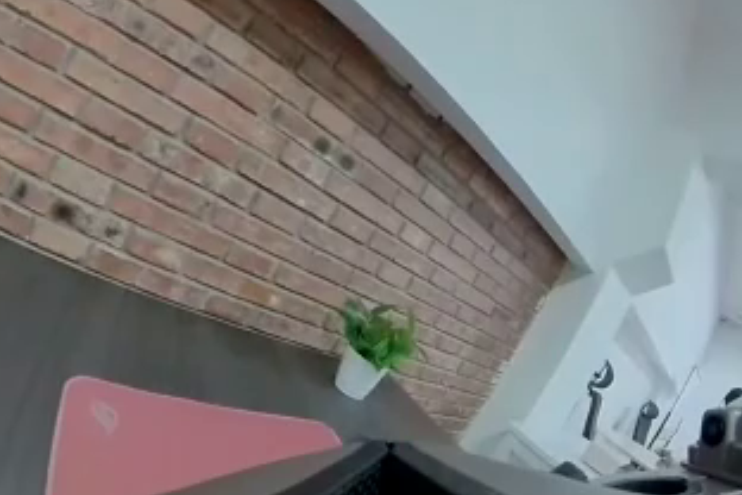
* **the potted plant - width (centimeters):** 14.8
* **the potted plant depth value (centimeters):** 77.1
